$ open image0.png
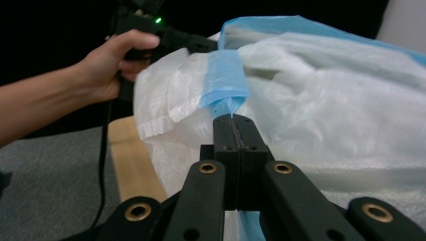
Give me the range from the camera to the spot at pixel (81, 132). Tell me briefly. Looks like 1500 millimetres.
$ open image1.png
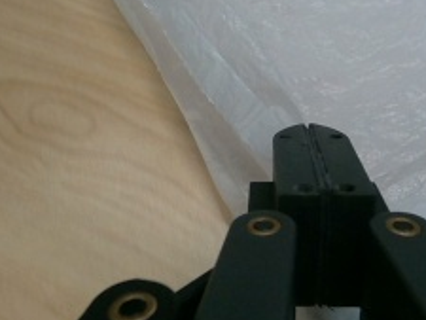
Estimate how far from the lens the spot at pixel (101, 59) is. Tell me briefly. Approximately 159 millimetres.
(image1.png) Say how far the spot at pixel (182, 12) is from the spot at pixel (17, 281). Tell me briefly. I get 109 millimetres.
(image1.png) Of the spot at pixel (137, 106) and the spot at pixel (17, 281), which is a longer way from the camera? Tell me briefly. The spot at pixel (137, 106), I'd say.
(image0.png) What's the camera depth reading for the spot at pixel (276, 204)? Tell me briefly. The spot at pixel (276, 204) sits about 61 millimetres away.
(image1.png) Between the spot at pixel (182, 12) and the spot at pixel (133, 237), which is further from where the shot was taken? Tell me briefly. the spot at pixel (182, 12)
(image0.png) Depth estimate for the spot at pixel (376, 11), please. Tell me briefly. About 1353 millimetres.
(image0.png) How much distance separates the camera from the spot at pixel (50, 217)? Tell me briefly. I'd say 984 millimetres.
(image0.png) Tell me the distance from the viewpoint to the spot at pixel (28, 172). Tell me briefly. It's 1202 millimetres away.
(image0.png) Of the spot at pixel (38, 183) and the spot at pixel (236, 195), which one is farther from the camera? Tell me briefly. Probably the spot at pixel (38, 183).
